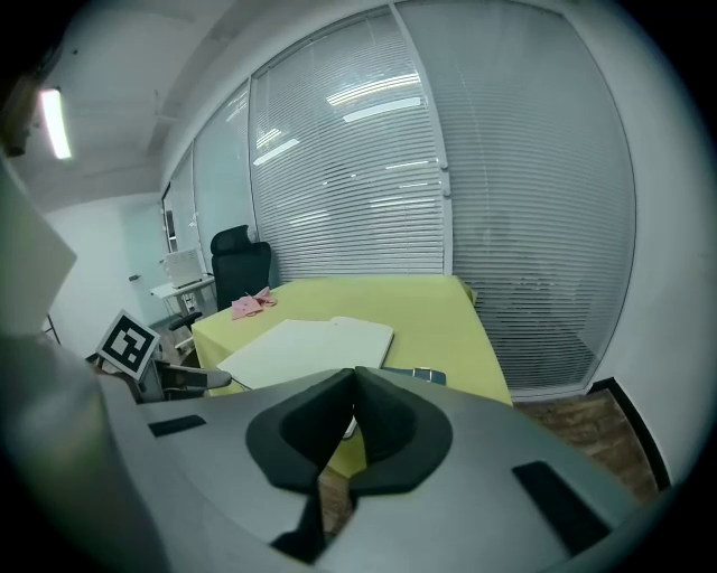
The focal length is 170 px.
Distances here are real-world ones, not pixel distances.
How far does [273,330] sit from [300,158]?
0.84m

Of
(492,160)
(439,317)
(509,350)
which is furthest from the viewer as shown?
(509,350)

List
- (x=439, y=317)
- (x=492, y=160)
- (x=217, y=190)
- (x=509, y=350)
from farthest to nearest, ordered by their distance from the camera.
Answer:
(x=217, y=190) > (x=509, y=350) > (x=492, y=160) > (x=439, y=317)

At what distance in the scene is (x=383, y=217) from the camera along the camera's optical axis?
674 millimetres

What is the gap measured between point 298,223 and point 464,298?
0.81 m

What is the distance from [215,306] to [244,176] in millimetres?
1357

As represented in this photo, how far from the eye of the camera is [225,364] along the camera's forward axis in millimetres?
238

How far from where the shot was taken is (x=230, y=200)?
1.00 m

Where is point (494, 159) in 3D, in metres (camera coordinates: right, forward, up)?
(0.515, 0.451, 0.470)

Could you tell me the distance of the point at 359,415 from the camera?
9.6 cm

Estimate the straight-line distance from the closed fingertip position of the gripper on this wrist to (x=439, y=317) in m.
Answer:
0.30

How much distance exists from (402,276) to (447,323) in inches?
15.21

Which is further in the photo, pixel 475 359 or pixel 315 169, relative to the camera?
pixel 315 169

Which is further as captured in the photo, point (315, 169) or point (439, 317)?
point (315, 169)

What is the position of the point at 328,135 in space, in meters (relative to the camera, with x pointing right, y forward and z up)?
(-0.139, 0.640, 0.690)

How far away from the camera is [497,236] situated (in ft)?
1.76

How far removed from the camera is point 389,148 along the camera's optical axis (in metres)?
0.58

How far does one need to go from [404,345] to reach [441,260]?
48.7cm

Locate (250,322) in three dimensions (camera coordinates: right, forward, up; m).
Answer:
(-0.301, 0.418, -0.111)

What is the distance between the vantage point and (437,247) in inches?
24.85

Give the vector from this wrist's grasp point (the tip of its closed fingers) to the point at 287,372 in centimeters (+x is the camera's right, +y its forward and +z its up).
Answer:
(-9.7, 11.3, -7.7)

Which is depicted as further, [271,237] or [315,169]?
[271,237]

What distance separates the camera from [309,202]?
2.544 ft

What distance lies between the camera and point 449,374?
19.6cm

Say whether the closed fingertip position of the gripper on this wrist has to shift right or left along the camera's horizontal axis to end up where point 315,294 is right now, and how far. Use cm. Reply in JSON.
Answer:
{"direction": "left", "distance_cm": 14.9}

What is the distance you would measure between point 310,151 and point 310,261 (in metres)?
0.56

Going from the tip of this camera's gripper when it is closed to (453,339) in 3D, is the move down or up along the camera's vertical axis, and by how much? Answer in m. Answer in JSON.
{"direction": "down", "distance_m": 0.045}
